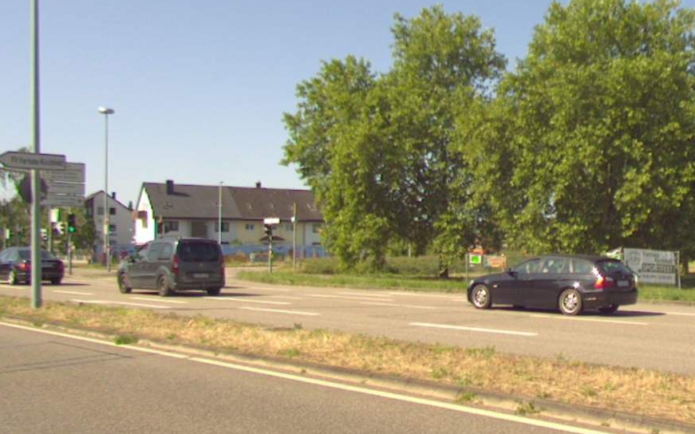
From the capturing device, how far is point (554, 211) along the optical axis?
3643 cm

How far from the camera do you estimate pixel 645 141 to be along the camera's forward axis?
114 feet

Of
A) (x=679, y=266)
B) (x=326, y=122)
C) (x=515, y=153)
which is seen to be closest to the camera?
(x=679, y=266)

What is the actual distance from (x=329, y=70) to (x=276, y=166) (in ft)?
22.2

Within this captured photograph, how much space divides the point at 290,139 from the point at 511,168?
649 inches

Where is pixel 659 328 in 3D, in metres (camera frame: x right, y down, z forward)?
(5.96, 2.08, 14.51)

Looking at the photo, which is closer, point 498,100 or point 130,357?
point 130,357

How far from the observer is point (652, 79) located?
32.4 meters

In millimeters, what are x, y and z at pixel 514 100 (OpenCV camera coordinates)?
(7865, -5366, 36966)

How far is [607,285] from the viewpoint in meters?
16.8

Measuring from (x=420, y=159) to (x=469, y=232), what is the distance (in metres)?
5.23

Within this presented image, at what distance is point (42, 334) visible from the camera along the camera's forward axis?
567 inches

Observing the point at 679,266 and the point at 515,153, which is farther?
the point at 515,153

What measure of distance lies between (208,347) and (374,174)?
122 feet

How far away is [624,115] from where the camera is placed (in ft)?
109

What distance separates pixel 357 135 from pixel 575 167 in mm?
13103

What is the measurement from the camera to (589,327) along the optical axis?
577 inches

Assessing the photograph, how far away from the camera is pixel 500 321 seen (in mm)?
16033

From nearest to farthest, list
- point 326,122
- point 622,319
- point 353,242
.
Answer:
1. point 622,319
2. point 353,242
3. point 326,122

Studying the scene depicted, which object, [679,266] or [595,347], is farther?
[679,266]

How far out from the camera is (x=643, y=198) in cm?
3251

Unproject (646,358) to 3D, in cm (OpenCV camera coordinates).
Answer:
(377, 175, 958)

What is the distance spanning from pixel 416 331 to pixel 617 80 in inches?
904
